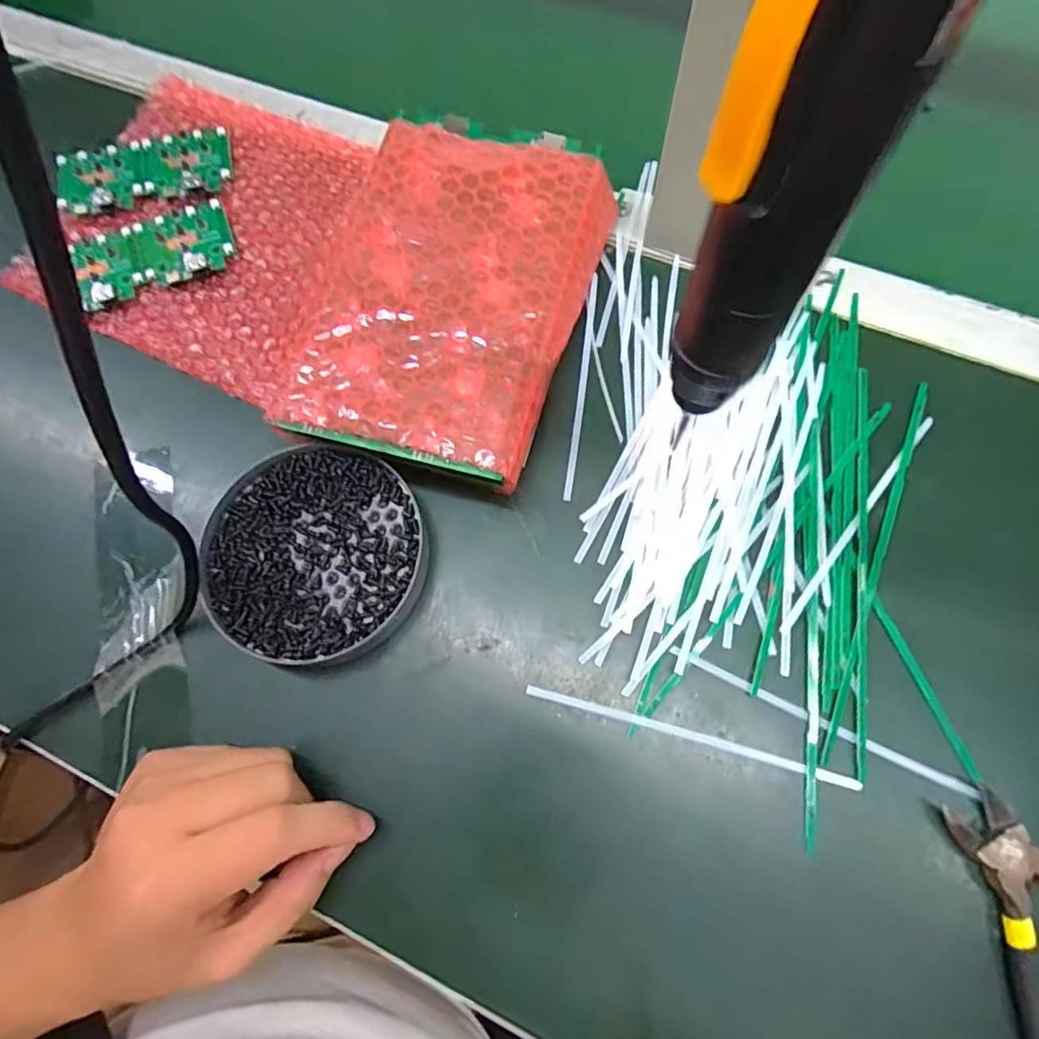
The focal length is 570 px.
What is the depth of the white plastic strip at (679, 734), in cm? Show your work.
Edges: (527, 689), (861, 786)
Actual span ≈ 16.5 cm
Span in pixels = √((861 - 527)² + (786 - 689)²) = 348 px
Distance from the camera = focal length · actual span / span in pixels = 570 · 16.5 / 348 = 27.0 cm
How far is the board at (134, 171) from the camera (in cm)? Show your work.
Edges: (56, 187), (232, 159)
Actual span ≈ 12.0 cm
Span in pixels = √((232 - 56)² + (187 - 159)²) = 178 px
Distance from the camera = focal length · actual span / span in pixels = 570 · 12.0 / 178 = 38.4 cm
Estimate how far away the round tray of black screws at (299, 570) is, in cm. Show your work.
Edges: (198, 555), (428, 555)
Actual span ≈ 11.8 cm
Span in pixels = 428 - 198 = 230 px
Distance from the camera = focal length · actual span / span in pixels = 570 · 11.8 / 230 = 29.2 cm
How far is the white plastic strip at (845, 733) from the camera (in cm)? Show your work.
Edges: (690, 661), (975, 794)
Actual span ≈ 14.8 cm
Span in pixels = √((975 - 690)² + (794 - 661)²) = 315 px
Distance from the camera = focal length · actual span / span in pixels = 570 · 14.8 / 315 = 26.8 cm
